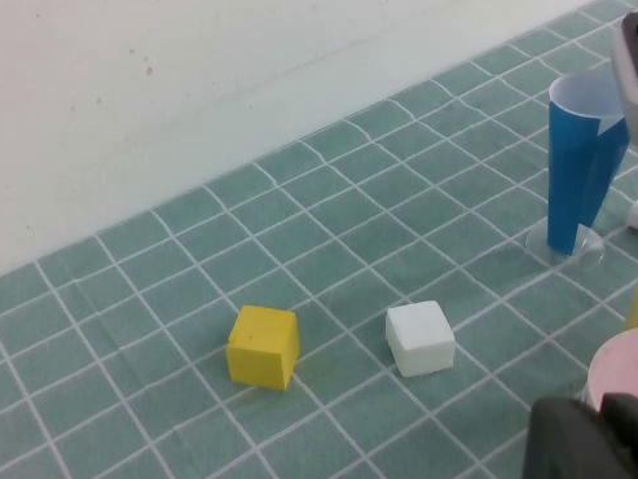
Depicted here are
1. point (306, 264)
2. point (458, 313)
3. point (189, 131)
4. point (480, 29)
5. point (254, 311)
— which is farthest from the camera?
point (480, 29)

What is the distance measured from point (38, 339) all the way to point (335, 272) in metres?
0.215

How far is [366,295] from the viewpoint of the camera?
55.5 centimetres

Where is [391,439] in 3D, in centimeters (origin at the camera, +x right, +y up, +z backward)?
(4.2, -11.7, -46.0)

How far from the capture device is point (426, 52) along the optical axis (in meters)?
0.762

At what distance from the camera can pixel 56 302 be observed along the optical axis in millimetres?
569

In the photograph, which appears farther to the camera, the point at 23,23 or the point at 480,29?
the point at 480,29

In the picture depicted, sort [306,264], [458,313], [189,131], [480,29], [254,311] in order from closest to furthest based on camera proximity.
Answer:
[254,311] → [458,313] → [306,264] → [189,131] → [480,29]

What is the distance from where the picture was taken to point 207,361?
51.6 centimetres

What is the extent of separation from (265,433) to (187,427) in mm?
49

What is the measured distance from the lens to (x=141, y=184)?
636 millimetres

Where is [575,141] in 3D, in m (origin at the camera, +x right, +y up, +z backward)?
(0.158, 0.060, -0.497)

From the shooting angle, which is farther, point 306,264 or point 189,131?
point 189,131

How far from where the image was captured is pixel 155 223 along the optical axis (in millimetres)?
634

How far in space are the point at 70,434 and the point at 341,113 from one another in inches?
15.30

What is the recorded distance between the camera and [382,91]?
751 millimetres

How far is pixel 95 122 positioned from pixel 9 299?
146mm

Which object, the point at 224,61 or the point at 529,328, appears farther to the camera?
the point at 224,61

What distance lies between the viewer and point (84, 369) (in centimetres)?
51.8

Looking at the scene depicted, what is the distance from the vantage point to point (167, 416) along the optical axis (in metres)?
0.484

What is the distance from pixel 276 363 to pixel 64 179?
0.236 metres

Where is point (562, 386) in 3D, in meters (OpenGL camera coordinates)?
(0.147, -0.089, -0.483)

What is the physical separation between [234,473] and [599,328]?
9.89 inches
